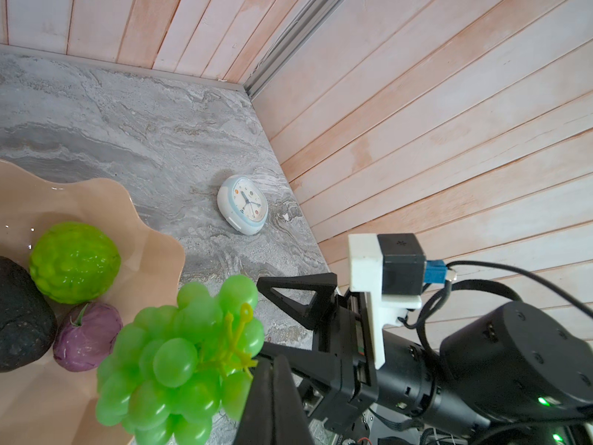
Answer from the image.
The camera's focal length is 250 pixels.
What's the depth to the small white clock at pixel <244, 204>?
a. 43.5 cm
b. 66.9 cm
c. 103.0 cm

a

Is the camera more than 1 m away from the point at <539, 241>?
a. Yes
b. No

b

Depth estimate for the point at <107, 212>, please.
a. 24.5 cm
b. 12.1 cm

a

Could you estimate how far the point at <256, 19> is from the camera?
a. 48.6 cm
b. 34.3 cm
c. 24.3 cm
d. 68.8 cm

a

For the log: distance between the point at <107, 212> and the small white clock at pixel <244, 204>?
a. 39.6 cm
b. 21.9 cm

b

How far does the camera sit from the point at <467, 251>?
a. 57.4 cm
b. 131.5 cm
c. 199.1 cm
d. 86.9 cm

a

